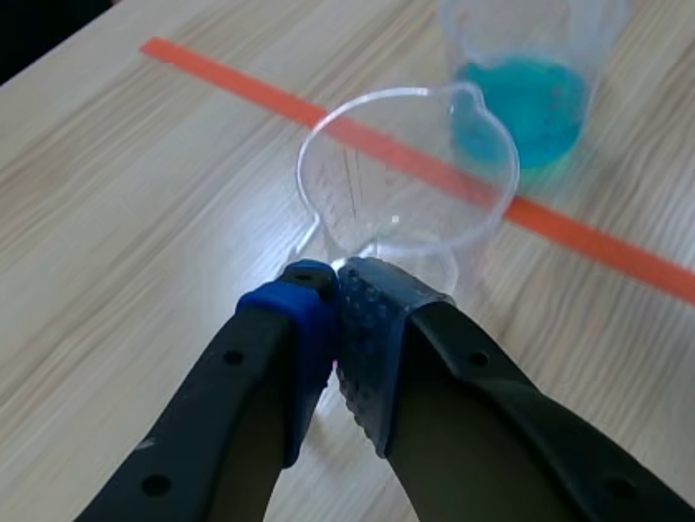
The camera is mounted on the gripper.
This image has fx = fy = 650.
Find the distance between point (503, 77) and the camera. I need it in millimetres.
392 mm
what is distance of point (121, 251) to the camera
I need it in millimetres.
374 mm
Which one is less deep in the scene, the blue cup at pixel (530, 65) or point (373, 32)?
the blue cup at pixel (530, 65)
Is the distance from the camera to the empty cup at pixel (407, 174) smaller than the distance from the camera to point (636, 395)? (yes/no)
no
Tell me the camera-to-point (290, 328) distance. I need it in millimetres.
87 mm
